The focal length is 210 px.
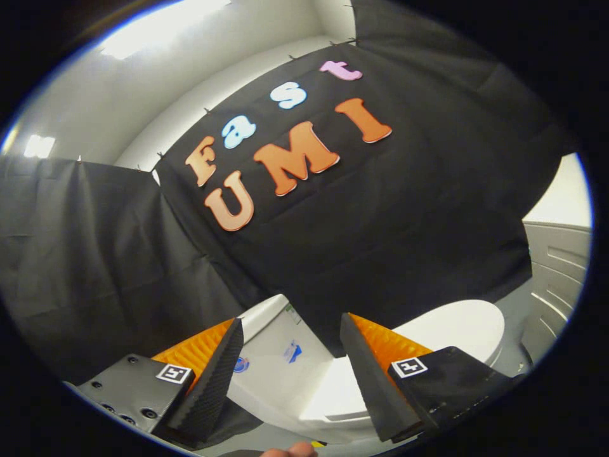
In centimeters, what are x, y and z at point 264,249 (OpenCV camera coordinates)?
(-22.4, 13.2, 113.9)

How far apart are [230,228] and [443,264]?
1.202m

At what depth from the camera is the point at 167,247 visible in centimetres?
111.8

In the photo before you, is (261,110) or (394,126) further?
(261,110)

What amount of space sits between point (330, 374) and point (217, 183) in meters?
1.270

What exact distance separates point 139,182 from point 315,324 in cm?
180.8

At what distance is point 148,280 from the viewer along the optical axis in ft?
2.928

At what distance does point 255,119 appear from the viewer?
43.46 inches

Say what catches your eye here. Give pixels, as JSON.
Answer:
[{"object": "white lid", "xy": [458, 327]}, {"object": "grey panelled wall", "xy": [561, 273]}]

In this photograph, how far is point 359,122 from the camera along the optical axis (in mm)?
933

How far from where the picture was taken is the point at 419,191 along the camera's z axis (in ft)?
2.856

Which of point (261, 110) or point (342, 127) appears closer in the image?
point (342, 127)

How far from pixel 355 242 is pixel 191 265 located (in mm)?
974

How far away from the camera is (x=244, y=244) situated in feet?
3.890

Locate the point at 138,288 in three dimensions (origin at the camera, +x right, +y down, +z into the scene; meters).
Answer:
(-0.903, 0.368, 0.823)

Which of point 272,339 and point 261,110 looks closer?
point 272,339

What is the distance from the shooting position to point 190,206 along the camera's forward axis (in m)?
1.301

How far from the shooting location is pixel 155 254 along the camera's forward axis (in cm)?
103.6
